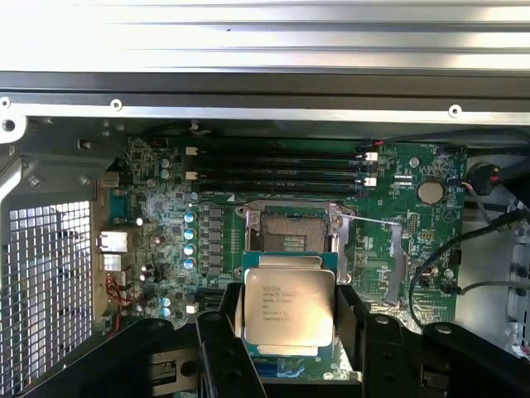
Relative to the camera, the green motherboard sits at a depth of 29.3 cm.
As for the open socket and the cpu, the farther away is the open socket.
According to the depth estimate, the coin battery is 27.1 cm from the camera.
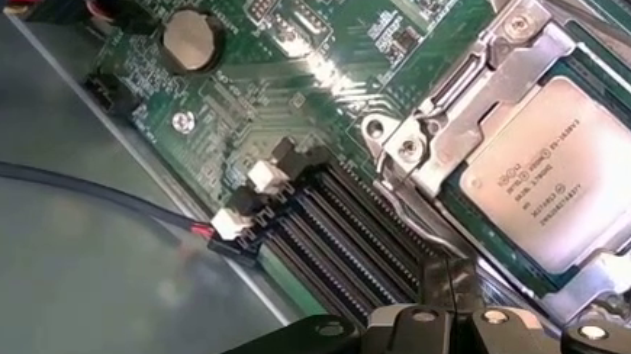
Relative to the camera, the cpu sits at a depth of 15.0 cm.
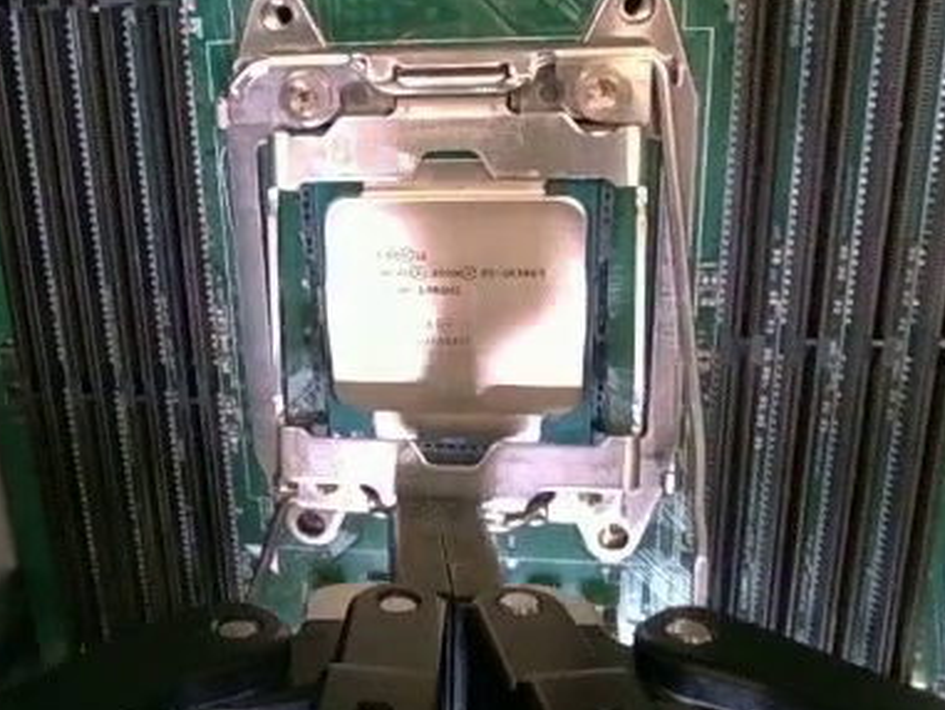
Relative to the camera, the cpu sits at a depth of 16.0 cm.
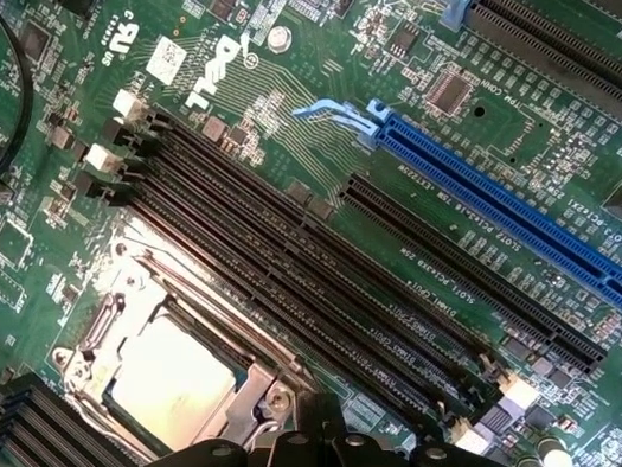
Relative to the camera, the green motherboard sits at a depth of 15.1 cm.
